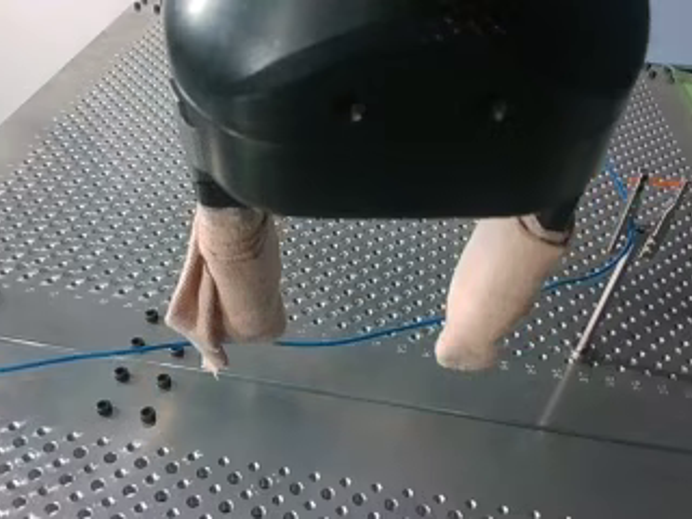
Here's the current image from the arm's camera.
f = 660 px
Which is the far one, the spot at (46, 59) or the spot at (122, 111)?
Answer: the spot at (46, 59)
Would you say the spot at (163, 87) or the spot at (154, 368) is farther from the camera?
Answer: the spot at (163, 87)
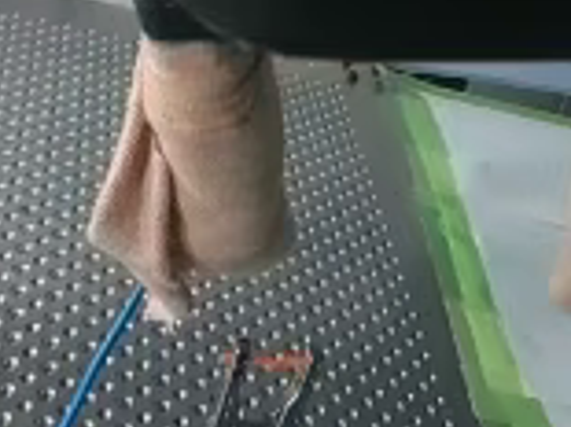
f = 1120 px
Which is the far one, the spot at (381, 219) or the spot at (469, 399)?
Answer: the spot at (381, 219)
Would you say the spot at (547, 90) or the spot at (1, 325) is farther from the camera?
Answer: the spot at (547, 90)
